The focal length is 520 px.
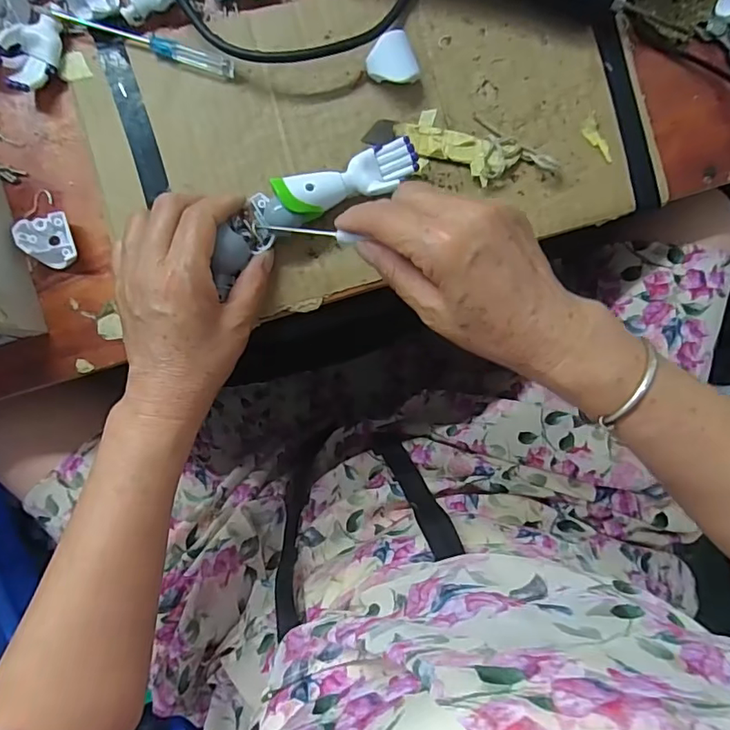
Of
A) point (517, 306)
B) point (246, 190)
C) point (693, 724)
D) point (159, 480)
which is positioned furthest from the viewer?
point (246, 190)

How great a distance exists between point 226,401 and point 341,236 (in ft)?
1.04

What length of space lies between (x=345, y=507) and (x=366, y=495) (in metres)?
0.02

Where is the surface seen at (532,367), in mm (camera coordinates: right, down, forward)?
(84, 1, 260)

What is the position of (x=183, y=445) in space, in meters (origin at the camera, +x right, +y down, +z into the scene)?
(-0.105, 0.046, 0.299)

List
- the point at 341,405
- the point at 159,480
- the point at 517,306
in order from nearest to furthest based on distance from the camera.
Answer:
the point at 517,306 < the point at 159,480 < the point at 341,405

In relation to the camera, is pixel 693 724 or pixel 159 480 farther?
pixel 159 480

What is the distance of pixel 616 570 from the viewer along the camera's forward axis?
0.38 meters

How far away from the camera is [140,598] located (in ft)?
0.94

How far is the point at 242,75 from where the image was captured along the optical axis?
1.111 ft

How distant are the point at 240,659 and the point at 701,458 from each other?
0.31 m

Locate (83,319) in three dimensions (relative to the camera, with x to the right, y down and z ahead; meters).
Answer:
(-0.186, -0.030, 0.342)

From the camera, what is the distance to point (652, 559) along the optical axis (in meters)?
0.40

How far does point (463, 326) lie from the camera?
10.12 inches

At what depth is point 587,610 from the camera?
223 millimetres

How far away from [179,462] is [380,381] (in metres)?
0.44

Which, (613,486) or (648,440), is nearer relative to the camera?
(648,440)

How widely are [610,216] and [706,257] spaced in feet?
0.33

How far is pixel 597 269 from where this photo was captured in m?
0.44

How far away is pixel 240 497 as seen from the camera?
1.470ft

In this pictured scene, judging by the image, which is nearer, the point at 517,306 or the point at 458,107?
the point at 517,306

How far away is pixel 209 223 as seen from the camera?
0.955ft

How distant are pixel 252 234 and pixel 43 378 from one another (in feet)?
0.56
